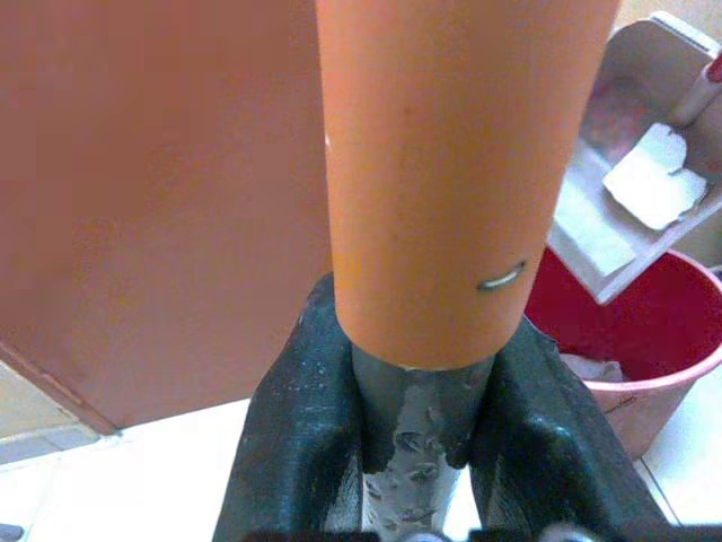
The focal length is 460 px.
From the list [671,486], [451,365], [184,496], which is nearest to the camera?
[451,365]

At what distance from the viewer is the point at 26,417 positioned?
919 mm

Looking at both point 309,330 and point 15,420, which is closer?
point 309,330

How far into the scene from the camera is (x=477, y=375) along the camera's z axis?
6.2 cm

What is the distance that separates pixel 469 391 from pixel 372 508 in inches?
1.58

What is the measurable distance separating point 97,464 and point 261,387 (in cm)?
113.6

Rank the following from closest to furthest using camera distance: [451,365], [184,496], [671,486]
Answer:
1. [451,365]
2. [671,486]
3. [184,496]

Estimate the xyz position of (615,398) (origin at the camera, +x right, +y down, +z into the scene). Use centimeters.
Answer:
(30.1, 15.2, 55.6)

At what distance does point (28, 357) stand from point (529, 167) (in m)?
1.025

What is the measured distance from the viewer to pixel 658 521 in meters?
0.054

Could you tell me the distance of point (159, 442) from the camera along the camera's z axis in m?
0.979

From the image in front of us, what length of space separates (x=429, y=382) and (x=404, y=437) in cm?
1.3

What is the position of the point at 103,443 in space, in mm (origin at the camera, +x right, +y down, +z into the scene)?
(-579, 376, 1009)

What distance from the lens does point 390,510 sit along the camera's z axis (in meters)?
0.086

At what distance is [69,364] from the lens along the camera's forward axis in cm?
86.5

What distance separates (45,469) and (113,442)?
0.130 metres

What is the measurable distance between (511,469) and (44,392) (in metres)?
1.029

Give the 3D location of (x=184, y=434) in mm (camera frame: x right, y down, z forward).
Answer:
(-390, 347, 983)

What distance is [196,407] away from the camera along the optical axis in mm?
1022

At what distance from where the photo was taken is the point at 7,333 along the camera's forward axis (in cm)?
80.4

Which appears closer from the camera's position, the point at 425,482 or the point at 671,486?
the point at 425,482

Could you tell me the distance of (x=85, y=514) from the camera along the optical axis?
35.35 inches

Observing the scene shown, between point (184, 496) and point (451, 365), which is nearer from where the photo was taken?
point (451, 365)
